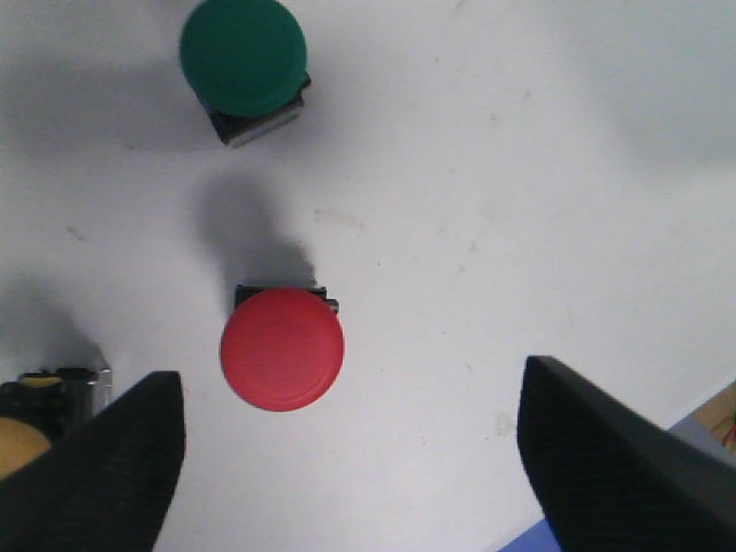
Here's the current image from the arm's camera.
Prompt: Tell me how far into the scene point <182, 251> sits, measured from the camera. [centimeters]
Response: about 24.8 centimeters

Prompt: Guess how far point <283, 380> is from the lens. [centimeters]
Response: about 17.3 centimeters

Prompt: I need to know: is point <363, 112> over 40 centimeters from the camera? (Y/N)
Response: N

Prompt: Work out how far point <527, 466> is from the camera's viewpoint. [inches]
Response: about 4.2 inches

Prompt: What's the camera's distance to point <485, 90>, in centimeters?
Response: about 26.6 centimeters

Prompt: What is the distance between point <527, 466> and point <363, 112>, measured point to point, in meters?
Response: about 0.187 meters

